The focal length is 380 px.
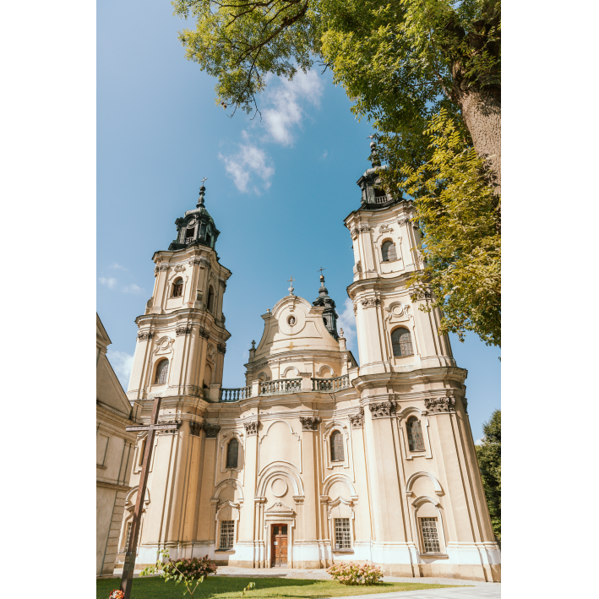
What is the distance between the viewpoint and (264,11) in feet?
36.1

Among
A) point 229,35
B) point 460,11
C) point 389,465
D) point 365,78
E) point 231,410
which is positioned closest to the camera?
point 460,11

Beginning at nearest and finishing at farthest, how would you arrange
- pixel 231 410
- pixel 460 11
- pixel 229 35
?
pixel 460 11 → pixel 229 35 → pixel 231 410

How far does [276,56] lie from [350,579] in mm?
17702

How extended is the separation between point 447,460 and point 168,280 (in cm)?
2060

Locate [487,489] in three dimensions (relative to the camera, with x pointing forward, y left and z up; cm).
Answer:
(3080, -1504, -1525)

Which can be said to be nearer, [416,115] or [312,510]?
[416,115]

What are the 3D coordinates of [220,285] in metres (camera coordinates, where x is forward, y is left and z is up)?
(29.09, 6.03, 1.08)

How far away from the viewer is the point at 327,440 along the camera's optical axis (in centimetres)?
2137

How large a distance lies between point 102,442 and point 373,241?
1862 cm

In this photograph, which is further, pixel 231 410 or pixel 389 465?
pixel 231 410

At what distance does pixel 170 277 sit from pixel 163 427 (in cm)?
1971

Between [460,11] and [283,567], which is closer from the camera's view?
[460,11]

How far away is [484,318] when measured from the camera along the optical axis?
826cm

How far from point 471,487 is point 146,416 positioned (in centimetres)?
1737

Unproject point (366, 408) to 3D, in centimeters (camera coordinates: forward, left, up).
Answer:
(1977, -344, -562)

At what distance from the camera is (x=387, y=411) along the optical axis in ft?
62.8

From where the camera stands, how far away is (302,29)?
11785 millimetres

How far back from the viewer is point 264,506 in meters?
20.4

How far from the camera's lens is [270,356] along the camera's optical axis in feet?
88.4

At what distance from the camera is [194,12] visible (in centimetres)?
1065

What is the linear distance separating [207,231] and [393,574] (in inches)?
960

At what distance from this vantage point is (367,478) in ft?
63.1
